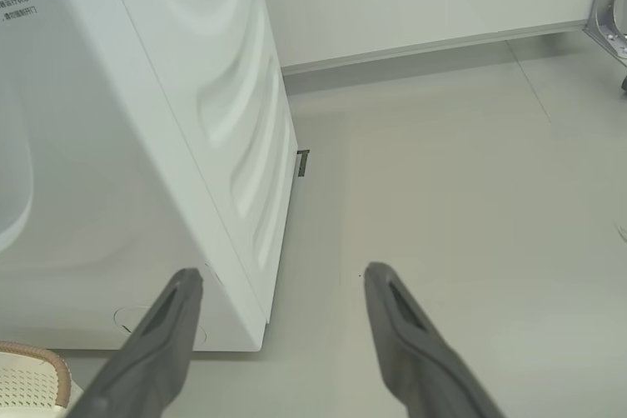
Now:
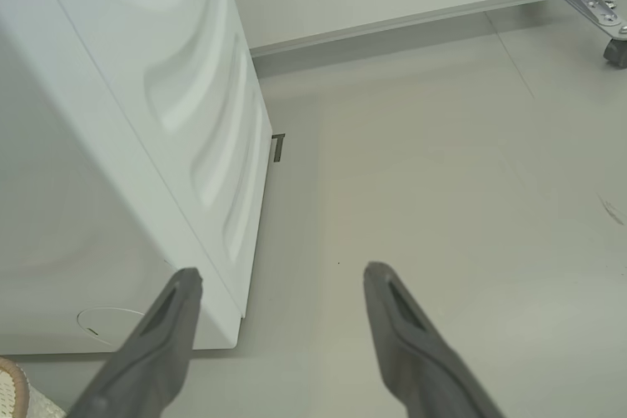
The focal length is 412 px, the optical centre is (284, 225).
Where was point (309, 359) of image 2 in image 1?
[329, 366]
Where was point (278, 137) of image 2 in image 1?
[303, 153]
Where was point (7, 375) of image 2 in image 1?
[48, 365]
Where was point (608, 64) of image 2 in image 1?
[626, 95]
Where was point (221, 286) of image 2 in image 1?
[250, 292]
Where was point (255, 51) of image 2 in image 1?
[286, 70]
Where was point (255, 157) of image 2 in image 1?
[282, 171]
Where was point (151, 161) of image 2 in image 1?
[198, 171]
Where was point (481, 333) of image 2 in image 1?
[497, 348]
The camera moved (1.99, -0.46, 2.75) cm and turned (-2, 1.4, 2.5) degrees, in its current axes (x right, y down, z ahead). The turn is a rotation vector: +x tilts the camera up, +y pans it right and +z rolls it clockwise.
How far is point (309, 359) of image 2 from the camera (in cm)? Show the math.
In image 1: (329, 366)
Lens distortion: small
Without the rotation = (329, 366) rotated by (2, -1.4, -2.5) degrees = (324, 348)
Disparity in x = 324 - 309 = 15 px
Pixels from centre = 324 - 284 = 40 px
Depth = (focal length * move right - pixels from centre * move ahead) / disparity = (412 * 1.99 - 40 * 2.75) / 15 = (819.88 - 110) / 15 = 709.88 / 15 = 47.3 cm
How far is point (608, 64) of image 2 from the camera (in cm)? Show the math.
In image 1: (626, 95)
Lens distortion: too large to triangulate
Depth by eye ≈ 67.7 cm
